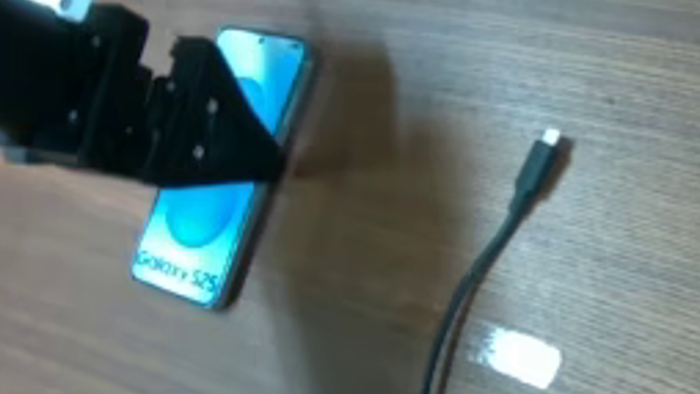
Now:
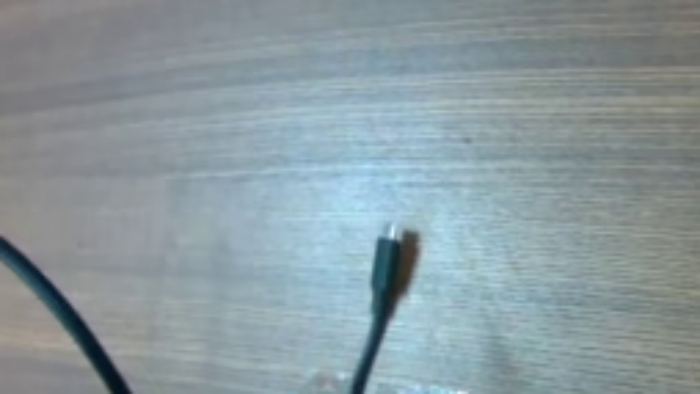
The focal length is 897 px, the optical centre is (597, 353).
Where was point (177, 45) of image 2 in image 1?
out of view
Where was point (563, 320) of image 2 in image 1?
[671, 299]
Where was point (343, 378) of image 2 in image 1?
[436, 308]
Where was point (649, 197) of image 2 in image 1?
out of view
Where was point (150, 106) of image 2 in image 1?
[298, 3]
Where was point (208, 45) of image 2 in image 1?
out of view
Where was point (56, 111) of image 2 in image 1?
out of view
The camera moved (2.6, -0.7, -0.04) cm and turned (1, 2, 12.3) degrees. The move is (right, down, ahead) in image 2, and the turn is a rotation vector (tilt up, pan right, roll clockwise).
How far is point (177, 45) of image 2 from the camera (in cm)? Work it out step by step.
In image 1: out of view, so can't triangulate
Depth ~ 46.5 cm
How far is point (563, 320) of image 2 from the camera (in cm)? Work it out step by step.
In image 1: (671, 299)
Lens distortion: small
With the camera's turn undone = (671, 299) rotated by (-1, -2, -12.3) degrees = (628, 304)
Shift in x = 628 - 563 = 65 px
Pixels from centre = 628 - 597 = 31 px
Depth = (focal length * move right - pixels from centre * move ahead) / shift = (897 * 2.6 - 31 * (-0.04)) / 65 = (2332.2 - (-1.24)) / 65 = 2333.44 / 65 = 35.9 cm
